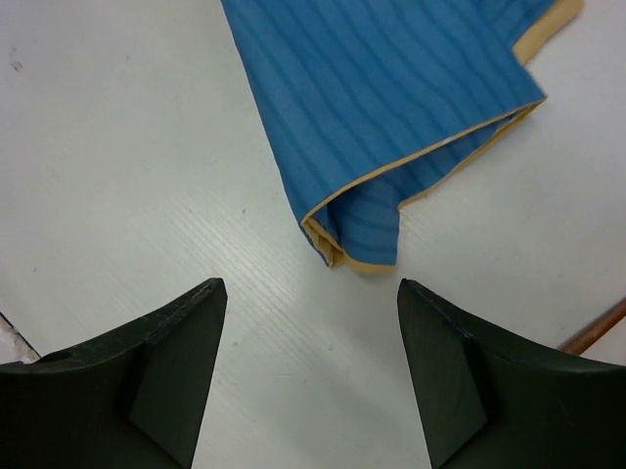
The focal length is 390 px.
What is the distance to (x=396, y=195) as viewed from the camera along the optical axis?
21.3cm

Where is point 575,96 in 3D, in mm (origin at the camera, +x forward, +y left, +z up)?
(208, -145, 75)

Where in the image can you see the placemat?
[391,98]

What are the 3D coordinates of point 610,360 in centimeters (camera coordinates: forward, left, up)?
(20.4, -16.2, -6.8)

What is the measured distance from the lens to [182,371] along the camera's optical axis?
4.01 inches

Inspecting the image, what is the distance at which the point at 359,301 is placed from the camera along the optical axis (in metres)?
0.226

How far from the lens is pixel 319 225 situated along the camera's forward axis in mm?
181

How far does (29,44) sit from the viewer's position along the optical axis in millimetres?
264

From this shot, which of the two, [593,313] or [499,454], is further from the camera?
[593,313]

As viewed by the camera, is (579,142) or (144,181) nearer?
(579,142)

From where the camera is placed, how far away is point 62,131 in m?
0.259

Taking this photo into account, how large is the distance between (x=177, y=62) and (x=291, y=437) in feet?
0.806

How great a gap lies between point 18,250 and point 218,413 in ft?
0.587

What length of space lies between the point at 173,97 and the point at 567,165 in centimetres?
23.7

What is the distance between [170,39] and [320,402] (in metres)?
0.246

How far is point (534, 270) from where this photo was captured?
211mm

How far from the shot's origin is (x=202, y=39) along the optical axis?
243 millimetres

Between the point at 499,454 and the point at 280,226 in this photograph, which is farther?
the point at 280,226
